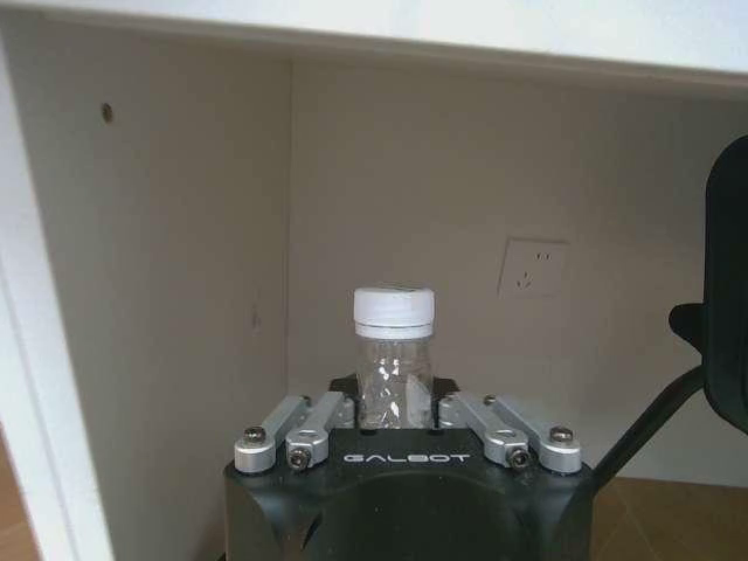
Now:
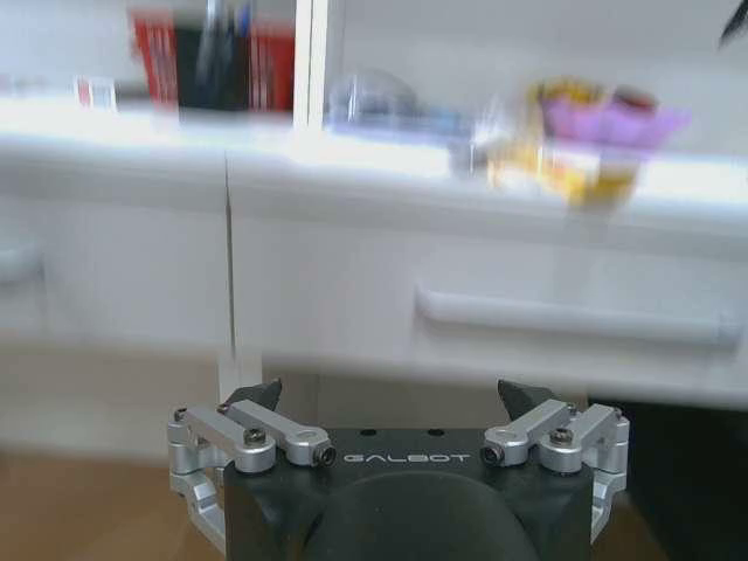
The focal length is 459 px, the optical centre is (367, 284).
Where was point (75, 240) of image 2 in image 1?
out of view
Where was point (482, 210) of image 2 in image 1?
out of view
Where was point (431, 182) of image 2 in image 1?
out of view
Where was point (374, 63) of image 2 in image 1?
out of view
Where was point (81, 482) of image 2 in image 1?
out of view
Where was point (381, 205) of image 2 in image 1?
out of view
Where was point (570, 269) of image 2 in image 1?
out of view
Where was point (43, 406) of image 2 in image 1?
out of view
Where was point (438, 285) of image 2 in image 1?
out of view
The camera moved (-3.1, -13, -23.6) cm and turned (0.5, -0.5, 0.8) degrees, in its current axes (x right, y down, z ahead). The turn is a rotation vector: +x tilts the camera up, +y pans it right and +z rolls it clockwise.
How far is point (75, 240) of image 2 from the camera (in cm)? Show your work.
In image 1: out of view, so can't triangulate
Estimated depth ≈ 31.6 cm
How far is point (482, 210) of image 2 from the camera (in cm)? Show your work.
In image 1: out of view, so can't triangulate
Estimated depth ≈ 30.1 cm
